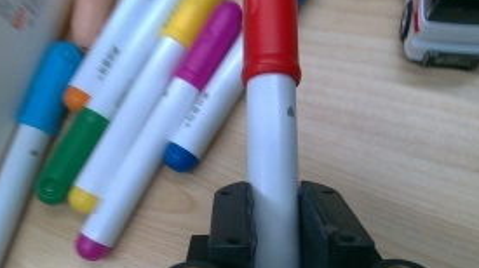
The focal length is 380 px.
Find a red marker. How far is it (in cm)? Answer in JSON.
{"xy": [272, 141], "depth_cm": 10.6}
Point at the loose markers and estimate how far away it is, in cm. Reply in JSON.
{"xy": [152, 108], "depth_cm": 17.4}
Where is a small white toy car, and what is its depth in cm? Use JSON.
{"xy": [464, 11], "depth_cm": 14.3}
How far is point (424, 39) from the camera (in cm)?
15.6
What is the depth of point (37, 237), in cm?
18.0
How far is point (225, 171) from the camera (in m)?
0.174
